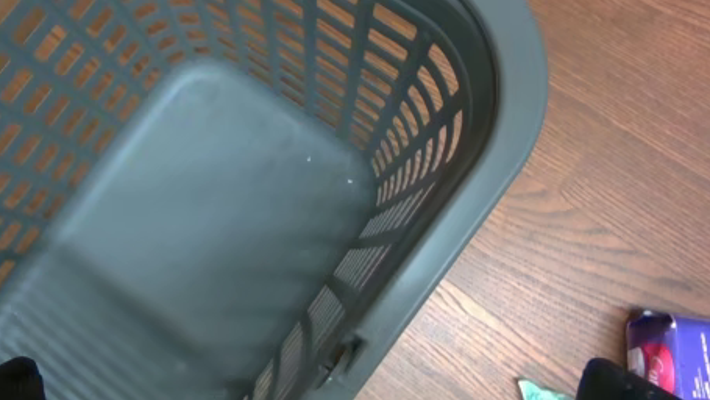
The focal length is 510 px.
- point 624,74 depth (from camera) (millimetres): 508
- farther of point 21,11 and the grey basket @ 484,111: point 21,11
- the grey basket @ 484,111 → point 624,74 length (millimetres): 357
- point 482,263 camera depth (millimetres): 475
- depth of point 701,119 (millimetres): 503
- depth to point 450,291 (millimetres): 470
